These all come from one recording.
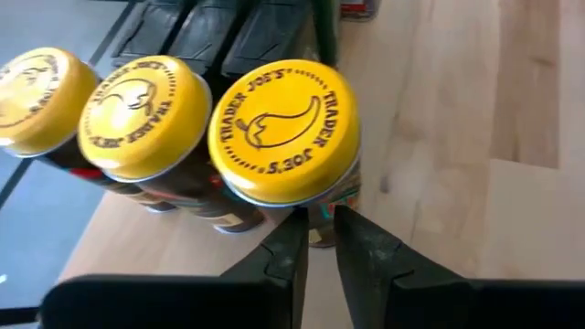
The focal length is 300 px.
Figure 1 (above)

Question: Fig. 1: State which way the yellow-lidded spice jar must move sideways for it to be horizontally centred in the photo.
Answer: right

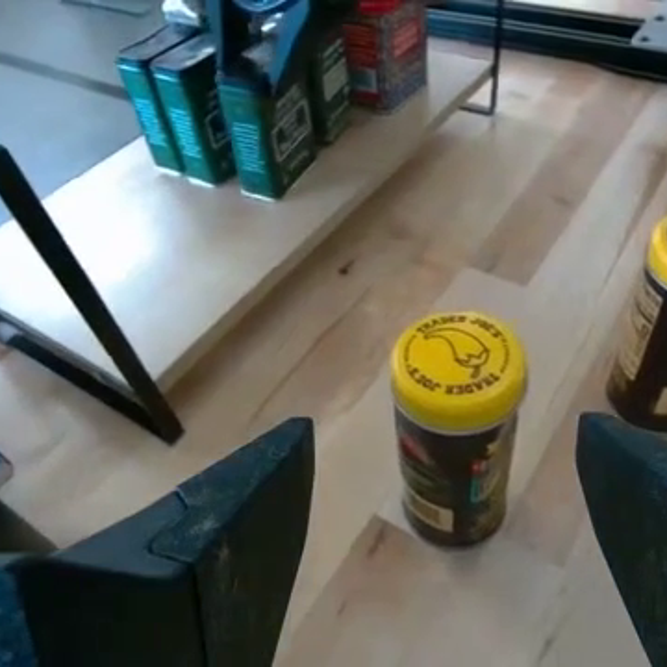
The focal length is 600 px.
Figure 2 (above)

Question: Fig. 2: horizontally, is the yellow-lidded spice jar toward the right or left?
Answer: right

